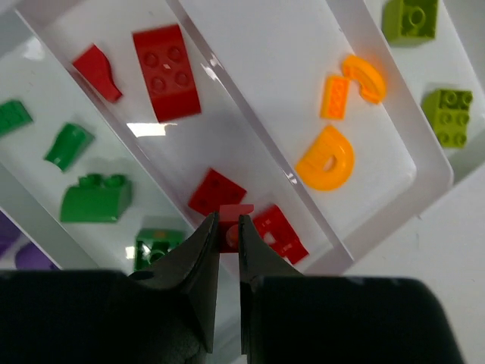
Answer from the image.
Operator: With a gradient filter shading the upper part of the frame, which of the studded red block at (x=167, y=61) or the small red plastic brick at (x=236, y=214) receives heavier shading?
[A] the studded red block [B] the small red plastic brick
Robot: A
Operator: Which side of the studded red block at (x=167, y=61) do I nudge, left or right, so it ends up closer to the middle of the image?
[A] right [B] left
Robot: B
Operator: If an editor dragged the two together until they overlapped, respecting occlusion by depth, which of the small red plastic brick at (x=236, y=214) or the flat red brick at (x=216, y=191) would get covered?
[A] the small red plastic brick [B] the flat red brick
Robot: B
